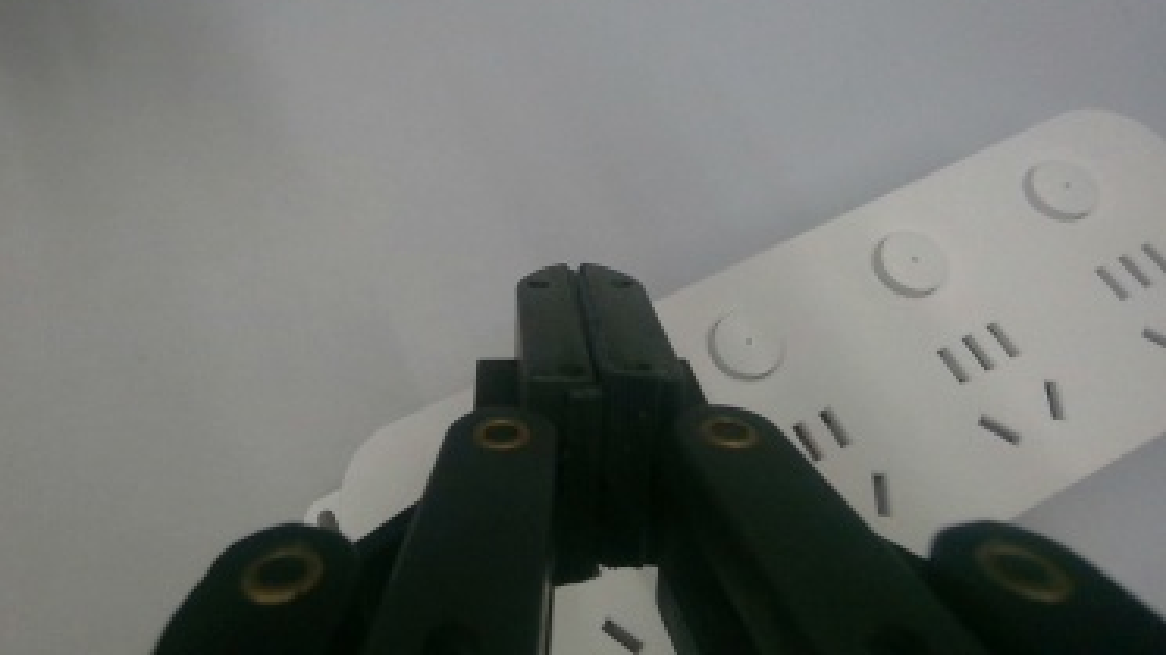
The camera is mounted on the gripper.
The power strip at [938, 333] lands on which side, left or right, if the image is flipped side-to-side? -> left
Of left or right, which half of the picture contains the power strip? -> right
